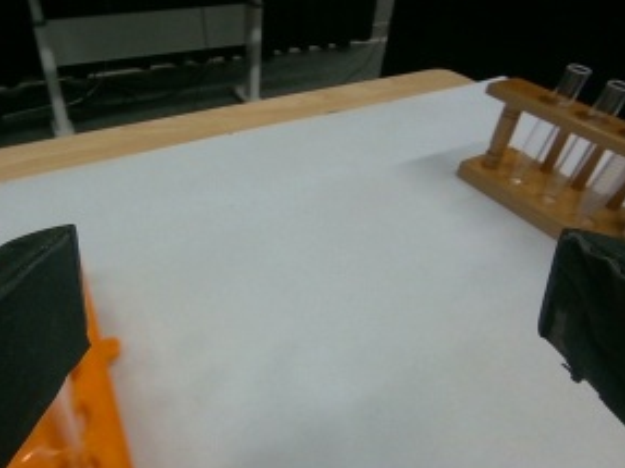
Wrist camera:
Question: How much distance lies between the wooden rack seen at (517, 177) and pixel (299, 35), point to point?
(A) 1589 millimetres
(B) 2225 millimetres
Answer: B

Question: the depth at pixel (299, 179)?
(A) 132 millimetres
(B) 399 millimetres
(C) 229 millimetres
Answer: B

Question: Say how much deeper pixel (144, 107) sits than pixel (284, 445).
(A) 1625 millimetres
(B) 3056 millimetres
Answer: A

Question: What's the distance to pixel (299, 35) from the camera position?
(A) 3587 millimetres
(B) 2397 millimetres
Answer: B

Question: how far away is the wooden rack seen at (517, 177) from the camera in this shot
(A) 842 millimetres
(B) 405 millimetres
Answer: B

Question: Tell me the distance between pixel (144, 107) and pixel (299, 179).
(A) 882 millimetres
(B) 3118 millimetres
(C) 1658 millimetres
(D) 5861 millimetres
Answer: C

